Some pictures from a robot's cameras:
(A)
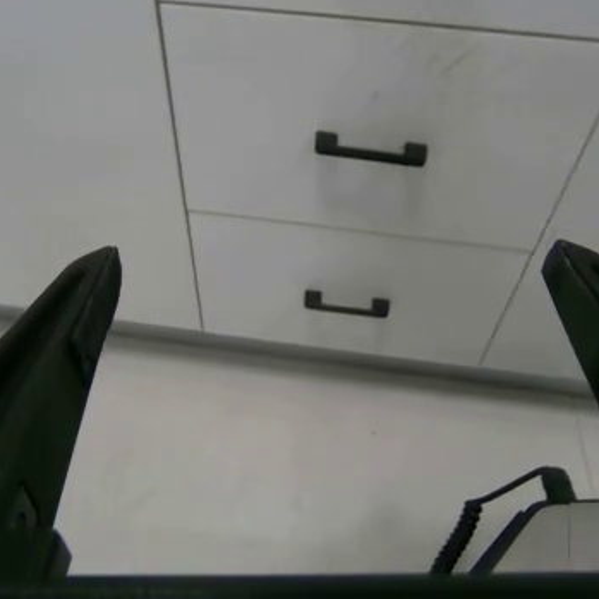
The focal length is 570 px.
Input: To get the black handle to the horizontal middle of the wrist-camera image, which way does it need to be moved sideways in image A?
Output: left
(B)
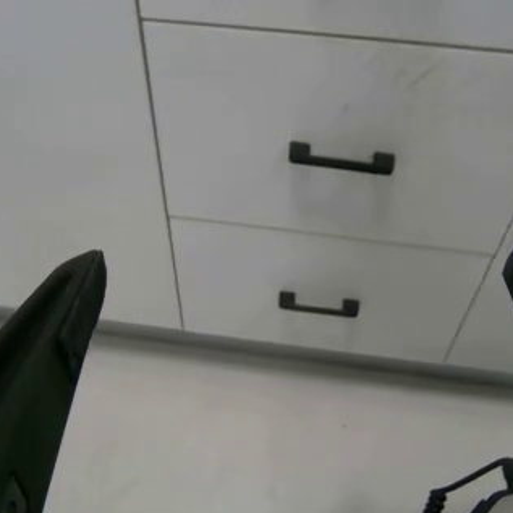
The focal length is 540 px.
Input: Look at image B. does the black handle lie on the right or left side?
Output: right
